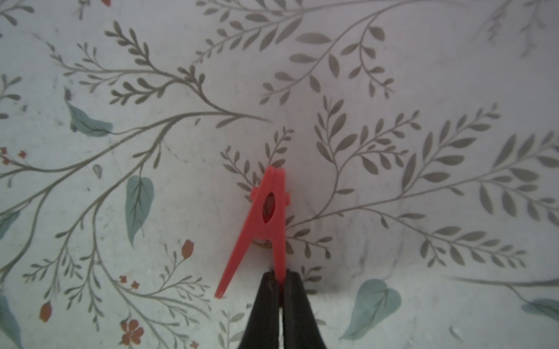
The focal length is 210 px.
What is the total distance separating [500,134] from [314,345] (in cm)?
10.8

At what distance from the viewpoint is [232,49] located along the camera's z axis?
0.095 metres

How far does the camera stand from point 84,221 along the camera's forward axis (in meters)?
0.108

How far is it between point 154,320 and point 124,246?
0.123 feet

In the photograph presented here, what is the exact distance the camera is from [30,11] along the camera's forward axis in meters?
0.102

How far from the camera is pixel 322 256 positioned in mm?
99

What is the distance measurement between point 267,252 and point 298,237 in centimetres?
1.6

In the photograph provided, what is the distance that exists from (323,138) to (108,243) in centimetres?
11.6

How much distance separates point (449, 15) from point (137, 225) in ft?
0.549

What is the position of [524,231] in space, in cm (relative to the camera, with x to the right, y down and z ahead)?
(10.6, 2.3, 9.1)

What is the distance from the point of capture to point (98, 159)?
10.5cm

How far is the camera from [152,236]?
4.15 inches

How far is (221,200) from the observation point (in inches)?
3.98

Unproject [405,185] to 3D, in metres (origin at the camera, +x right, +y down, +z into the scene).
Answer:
(0.056, 0.004, 0.094)

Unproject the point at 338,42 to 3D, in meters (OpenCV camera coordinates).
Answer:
(0.026, -0.055, 0.092)

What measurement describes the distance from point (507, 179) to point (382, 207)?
0.053m

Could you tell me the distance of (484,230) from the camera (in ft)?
0.304

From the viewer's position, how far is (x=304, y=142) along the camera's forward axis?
0.315 ft
